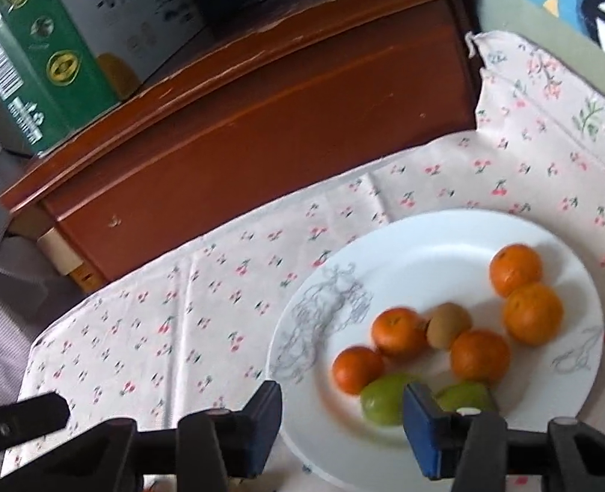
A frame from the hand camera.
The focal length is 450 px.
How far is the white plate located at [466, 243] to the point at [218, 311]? About 20.2 cm
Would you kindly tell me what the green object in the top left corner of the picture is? It looks like a box with a green side that has a barcode and a yellow logo on it.
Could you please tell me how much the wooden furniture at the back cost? I'm afraid the photo can't tell us how much the wooden furniture cost.
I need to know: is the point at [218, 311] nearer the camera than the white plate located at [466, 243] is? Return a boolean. False
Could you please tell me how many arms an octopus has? An octopus has eight arms.
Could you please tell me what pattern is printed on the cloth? The cloth has a scattered pattern of small red cherry-like or floral motifs with bits of green.
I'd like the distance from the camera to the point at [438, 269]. About 29.1 cm
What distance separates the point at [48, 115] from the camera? About 34.4 cm
